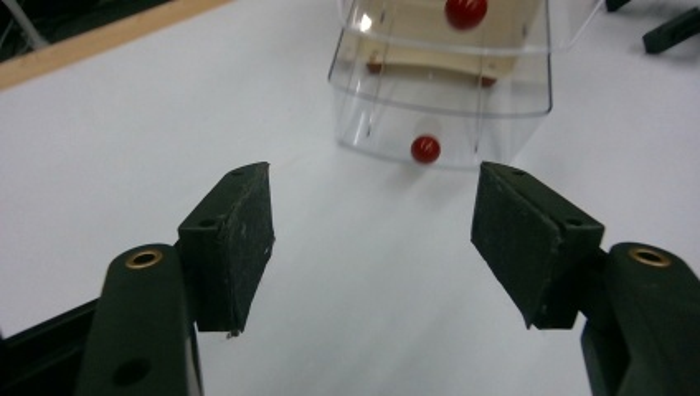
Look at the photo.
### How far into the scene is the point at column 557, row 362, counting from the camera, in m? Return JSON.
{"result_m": 0.167}

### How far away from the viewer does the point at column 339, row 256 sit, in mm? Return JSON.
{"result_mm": 201}

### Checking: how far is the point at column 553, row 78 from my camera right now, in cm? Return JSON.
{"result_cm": 31.2}

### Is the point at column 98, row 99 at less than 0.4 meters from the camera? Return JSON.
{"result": true}

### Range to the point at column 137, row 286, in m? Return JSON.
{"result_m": 0.064}

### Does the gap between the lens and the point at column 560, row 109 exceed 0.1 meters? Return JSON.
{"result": true}

